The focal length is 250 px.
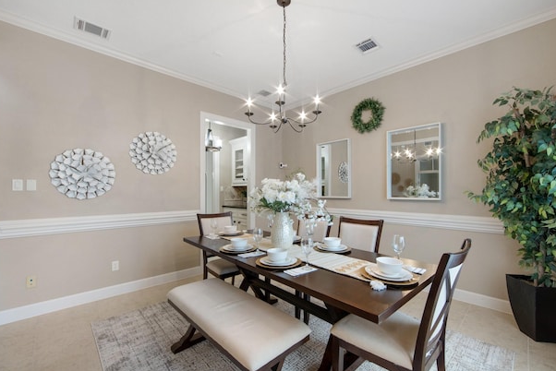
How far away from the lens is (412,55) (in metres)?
3.04

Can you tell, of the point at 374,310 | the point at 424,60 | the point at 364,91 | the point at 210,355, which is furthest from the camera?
the point at 364,91

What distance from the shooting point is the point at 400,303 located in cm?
118

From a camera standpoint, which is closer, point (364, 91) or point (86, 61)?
point (86, 61)

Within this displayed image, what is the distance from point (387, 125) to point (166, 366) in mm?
3531

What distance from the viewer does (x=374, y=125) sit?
3.48 metres

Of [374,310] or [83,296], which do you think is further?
[83,296]

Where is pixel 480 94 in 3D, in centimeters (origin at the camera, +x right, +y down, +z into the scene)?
(221, -99, 266)

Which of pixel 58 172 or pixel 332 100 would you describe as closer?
pixel 58 172

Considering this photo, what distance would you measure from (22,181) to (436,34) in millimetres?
4485

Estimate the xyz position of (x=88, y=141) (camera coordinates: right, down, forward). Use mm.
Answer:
(-2127, -493, 2844)

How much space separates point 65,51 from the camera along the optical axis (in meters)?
2.73

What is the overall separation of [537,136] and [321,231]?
1.97 m

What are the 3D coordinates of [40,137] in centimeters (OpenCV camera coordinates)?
(-241, -48, 258)

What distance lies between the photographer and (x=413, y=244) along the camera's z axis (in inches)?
124

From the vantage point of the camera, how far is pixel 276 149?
4.92 meters

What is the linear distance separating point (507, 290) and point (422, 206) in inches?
44.3

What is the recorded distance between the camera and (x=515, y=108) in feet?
6.92

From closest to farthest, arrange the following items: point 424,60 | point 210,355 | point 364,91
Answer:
1. point 210,355
2. point 424,60
3. point 364,91

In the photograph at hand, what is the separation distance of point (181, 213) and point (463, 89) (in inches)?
153

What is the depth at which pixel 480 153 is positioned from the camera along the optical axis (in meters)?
2.65

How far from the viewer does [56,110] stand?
2.68 m

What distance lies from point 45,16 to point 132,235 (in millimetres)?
2404
